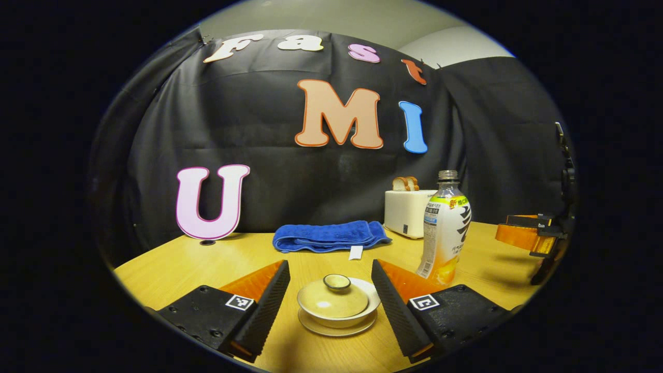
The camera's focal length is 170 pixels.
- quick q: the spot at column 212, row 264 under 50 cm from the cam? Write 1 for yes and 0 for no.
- 1
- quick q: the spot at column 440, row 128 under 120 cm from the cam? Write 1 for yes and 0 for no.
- 1
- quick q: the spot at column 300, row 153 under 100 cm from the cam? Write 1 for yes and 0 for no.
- 1
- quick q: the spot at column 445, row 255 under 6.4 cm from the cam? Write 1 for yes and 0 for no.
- 0
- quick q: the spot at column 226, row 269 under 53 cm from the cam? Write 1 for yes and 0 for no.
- 1
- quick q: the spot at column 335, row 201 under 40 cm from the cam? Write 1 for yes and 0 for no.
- 0
